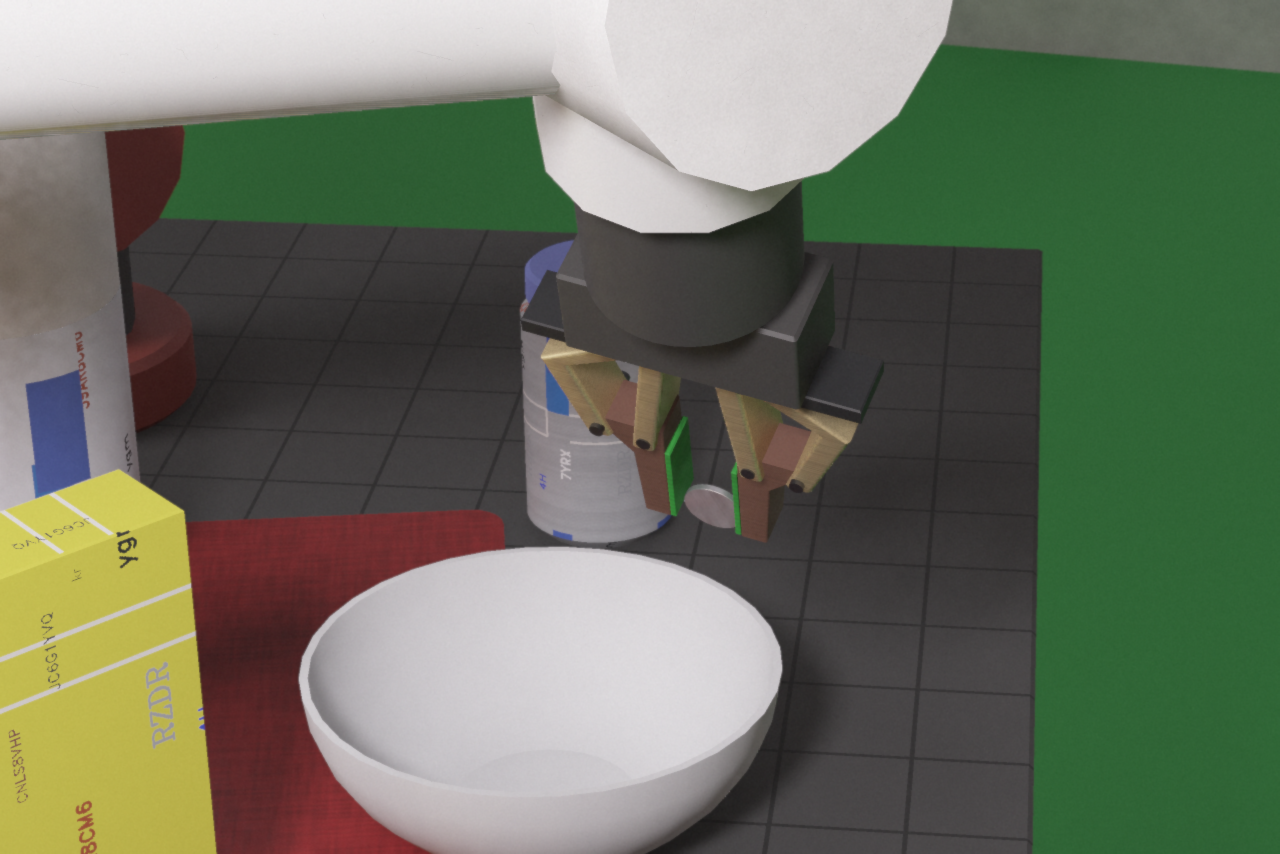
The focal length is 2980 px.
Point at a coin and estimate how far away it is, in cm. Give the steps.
Pixel: (711, 505)
Edge pixels: (685, 496), (733, 512)
Size in the image = √((733 − 685)² + (512 − 496)²) = 51 px
Physical size ≈ 1.5 cm
Distance from the camera = focal length × physical size ÷ size in the image = 2980 × 1.5 ÷ 51 = 87.6 cm
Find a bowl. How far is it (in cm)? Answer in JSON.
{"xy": [541, 700], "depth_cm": 111.2}
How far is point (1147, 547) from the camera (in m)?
3.139
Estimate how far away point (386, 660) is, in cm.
109.4
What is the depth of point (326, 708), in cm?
105.4
